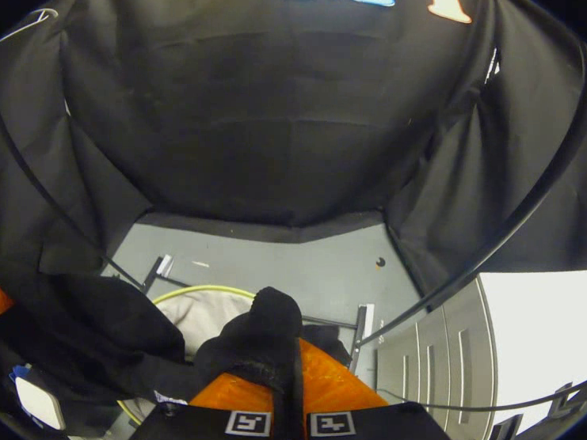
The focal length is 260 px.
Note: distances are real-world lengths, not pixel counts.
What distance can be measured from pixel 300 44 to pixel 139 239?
1014 mm

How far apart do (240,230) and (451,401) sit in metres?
0.938

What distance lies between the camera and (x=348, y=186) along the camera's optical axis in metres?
0.931

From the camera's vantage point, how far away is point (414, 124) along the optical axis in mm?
767

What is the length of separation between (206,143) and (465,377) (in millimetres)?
933

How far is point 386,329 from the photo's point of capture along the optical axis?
50.2 cm

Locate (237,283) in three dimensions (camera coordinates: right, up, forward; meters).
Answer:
(-0.198, -0.252, 0.845)

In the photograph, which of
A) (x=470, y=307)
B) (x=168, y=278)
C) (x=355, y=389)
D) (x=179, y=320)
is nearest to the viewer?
(x=355, y=389)

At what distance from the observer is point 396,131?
774 mm

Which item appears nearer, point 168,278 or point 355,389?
point 355,389

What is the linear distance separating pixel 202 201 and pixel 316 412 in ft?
3.100

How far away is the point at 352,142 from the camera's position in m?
0.783

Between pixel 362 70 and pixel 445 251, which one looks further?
pixel 445 251

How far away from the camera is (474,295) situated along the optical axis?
0.312m

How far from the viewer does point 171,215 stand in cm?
101.1

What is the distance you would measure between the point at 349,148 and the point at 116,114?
816mm

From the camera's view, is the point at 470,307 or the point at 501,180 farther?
the point at 501,180

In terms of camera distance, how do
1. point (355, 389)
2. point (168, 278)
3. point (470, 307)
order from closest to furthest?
point (355, 389) → point (470, 307) → point (168, 278)

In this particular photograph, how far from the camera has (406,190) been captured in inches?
39.69

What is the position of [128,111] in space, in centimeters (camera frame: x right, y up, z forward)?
(-54.1, 42.3, 63.7)

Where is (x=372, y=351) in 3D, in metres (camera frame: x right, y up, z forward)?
(0.263, -0.484, 0.693)

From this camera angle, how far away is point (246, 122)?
0.719 meters

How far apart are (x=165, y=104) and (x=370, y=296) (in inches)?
40.20
